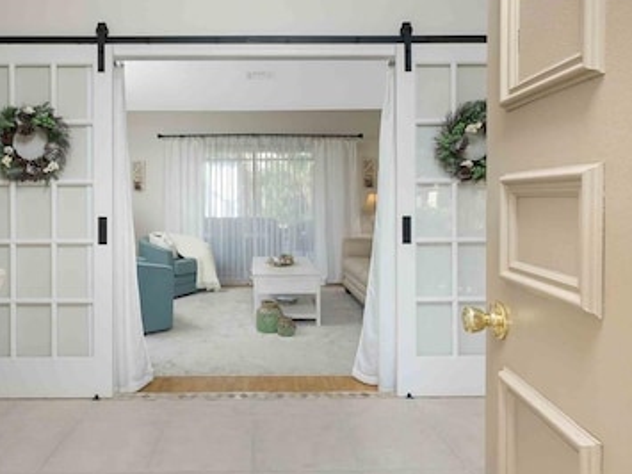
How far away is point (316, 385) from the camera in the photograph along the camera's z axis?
316 centimetres

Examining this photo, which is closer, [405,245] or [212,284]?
[405,245]

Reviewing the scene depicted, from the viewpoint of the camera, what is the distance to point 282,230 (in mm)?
7367

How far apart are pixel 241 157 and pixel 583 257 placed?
6.91 meters

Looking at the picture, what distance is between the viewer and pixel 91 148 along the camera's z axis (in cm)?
278

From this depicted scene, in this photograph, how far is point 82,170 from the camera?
2.79 m

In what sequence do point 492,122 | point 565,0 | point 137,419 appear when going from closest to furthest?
point 565,0, point 492,122, point 137,419

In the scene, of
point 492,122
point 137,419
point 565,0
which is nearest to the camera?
point 565,0

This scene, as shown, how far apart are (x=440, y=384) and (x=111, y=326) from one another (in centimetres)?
193

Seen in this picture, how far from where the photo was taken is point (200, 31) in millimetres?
2795

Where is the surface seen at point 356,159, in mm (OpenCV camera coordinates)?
(580, -1160, 7436)

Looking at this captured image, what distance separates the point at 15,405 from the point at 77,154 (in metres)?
1.44

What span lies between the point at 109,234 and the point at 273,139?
4.71 meters

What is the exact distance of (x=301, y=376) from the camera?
10.9 ft

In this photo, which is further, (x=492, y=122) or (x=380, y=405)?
(x=380, y=405)

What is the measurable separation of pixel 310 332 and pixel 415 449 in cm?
215

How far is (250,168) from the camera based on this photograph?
7303mm

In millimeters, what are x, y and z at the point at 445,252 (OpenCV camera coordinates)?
(754, 80, 3044)

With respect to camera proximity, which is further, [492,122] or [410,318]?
[410,318]

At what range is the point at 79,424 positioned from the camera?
2.52 metres

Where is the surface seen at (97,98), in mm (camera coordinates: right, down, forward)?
(-1252, -790, 2737)

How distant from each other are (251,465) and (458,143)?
78.4 inches

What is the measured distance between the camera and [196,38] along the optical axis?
277cm
